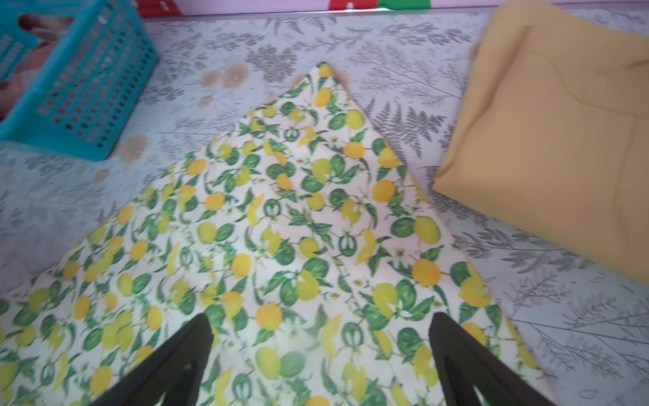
If you covered the right half of this photo with your hand, would most of the teal basket @ (x=68, y=117) still be visible?
A: yes B: no
A
To centre the teal basket @ (x=68, y=117) in the photo, should the teal basket @ (x=68, y=117) be slid left or right, as seen from the camera?
A: right B: left
A
